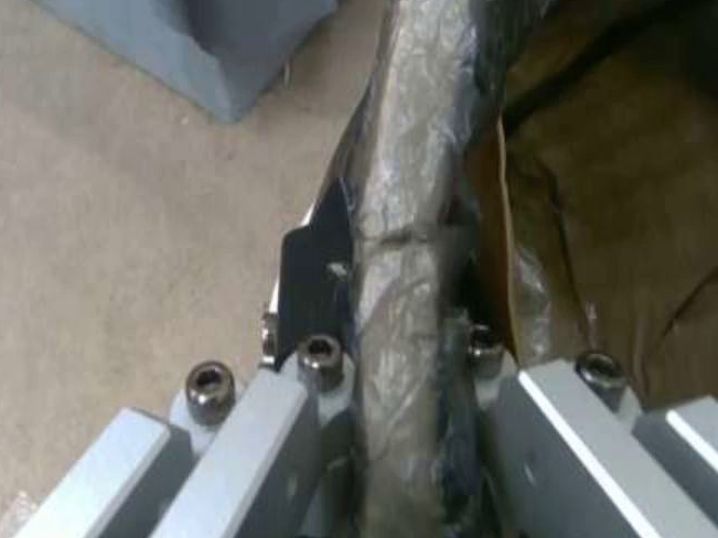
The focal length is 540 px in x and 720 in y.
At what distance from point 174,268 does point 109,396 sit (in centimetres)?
10.8

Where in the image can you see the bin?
[416, 155]

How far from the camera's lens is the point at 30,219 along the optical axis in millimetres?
550

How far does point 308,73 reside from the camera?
61.7cm

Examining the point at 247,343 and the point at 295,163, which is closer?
the point at 247,343

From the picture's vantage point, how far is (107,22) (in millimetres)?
604

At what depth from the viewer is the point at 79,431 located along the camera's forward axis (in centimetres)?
45.0

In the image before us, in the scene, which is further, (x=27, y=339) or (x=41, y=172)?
(x=41, y=172)

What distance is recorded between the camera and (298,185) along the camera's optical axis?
0.55 meters

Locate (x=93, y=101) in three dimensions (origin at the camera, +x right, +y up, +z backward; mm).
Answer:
(-324, 153, -619)

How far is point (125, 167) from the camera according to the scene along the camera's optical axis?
57.2cm

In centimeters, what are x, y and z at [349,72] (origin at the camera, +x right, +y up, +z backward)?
(-1.2, 16.9, -61.2)

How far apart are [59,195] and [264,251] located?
248 mm

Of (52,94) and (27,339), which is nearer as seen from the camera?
(27,339)

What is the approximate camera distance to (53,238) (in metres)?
0.54

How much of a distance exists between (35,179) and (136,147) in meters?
0.12

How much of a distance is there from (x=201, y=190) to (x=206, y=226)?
38mm

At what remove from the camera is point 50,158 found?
58.5 cm
